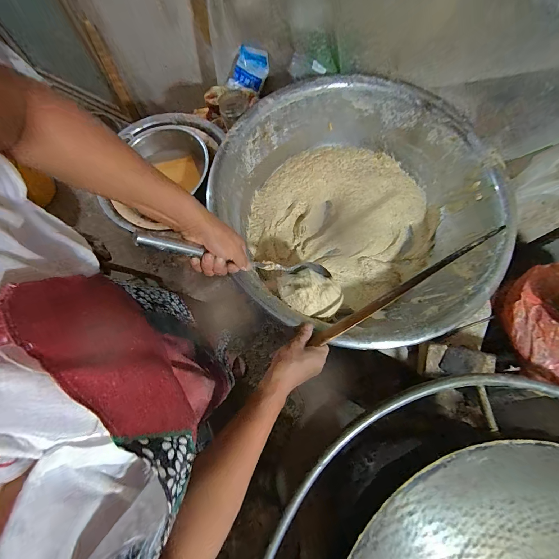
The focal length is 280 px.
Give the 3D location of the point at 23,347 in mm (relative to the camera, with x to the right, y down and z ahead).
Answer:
(-139, 37, 153)

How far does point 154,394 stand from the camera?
0.205 metres

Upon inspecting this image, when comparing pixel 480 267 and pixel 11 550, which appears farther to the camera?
pixel 480 267

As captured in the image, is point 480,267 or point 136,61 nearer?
point 480,267

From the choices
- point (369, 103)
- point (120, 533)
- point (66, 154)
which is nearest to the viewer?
point (120, 533)

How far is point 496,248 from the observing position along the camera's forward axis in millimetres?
540

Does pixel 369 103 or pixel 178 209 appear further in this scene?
pixel 369 103

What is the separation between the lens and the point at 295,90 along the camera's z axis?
635 millimetres

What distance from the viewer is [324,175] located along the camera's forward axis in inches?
29.43

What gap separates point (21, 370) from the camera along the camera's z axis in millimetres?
148

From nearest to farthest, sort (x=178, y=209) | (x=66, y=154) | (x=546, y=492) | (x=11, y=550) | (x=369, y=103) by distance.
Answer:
1. (x=11, y=550)
2. (x=66, y=154)
3. (x=178, y=209)
4. (x=546, y=492)
5. (x=369, y=103)

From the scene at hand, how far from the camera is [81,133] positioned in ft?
0.911

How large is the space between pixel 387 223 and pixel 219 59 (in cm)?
68.6

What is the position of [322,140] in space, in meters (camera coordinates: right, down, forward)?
(0.115, -0.370, 0.753)

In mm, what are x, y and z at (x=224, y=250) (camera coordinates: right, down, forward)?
(-77, -40, 395)

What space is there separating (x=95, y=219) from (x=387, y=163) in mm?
1325

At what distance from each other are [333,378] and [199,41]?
4.382 ft

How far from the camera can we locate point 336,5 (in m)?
0.627

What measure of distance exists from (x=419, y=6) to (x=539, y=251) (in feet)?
2.455

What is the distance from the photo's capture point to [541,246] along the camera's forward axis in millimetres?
833

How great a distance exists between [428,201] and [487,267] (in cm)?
26.9

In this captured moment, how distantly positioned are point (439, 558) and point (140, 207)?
60.3 centimetres

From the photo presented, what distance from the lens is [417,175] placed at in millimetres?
749
